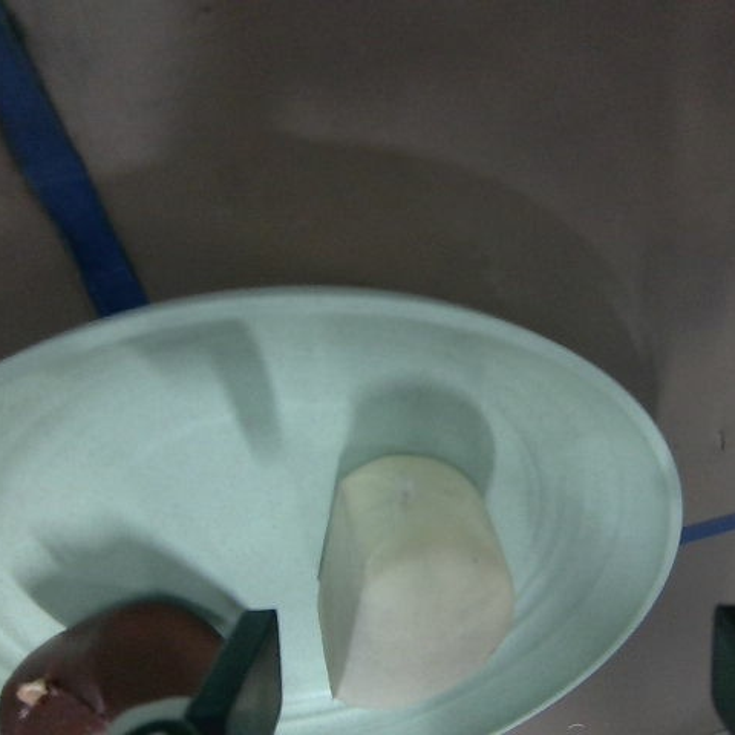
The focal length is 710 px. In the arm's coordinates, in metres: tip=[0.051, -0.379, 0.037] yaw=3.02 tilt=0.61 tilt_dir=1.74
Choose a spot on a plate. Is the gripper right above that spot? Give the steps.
Plate: at (164, 447)
Spot straight below the gripper: (488, 617)
Gap right in the image: about -0.066 m
Gap up in the image: about 0.034 m
Image right, in the arm's axes = (cos(yaw), sin(yaw)) = (cos(3.02), sin(3.02)) = (-0.993, 0.121)
Image up, in the arm's axes = (-sin(yaw), cos(yaw)) = (-0.121, -0.993)
Move = gap right * image right + gap up * image up = -0.066 * (-0.993, 0.121) + 0.034 * (-0.121, -0.993) = (0.061, -0.042) m
Goal = tip + move = (0.051, -0.379) + (0.061, -0.042) = (0.112, -0.421) m
Distance to move = sqrt(0.061^2 + (-0.042)^2) = 0.074 m
Lined up (within 0.02 m)? 0.074 >= 0.02, so no
